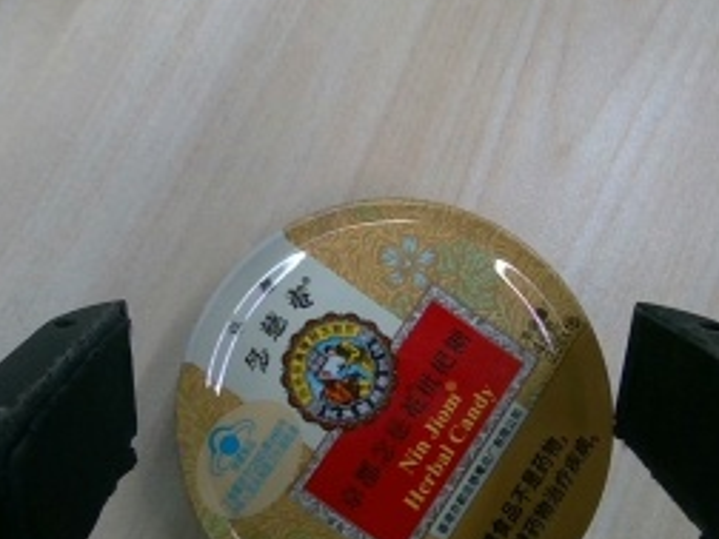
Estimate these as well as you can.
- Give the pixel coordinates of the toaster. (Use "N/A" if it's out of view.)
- N/A
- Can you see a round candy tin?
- yes
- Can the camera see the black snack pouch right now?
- no
